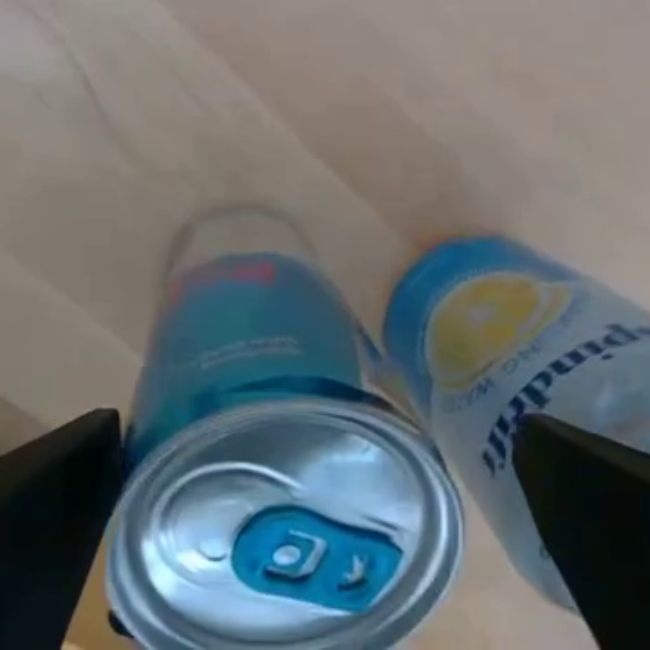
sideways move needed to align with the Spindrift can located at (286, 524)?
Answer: left by 0.8 cm
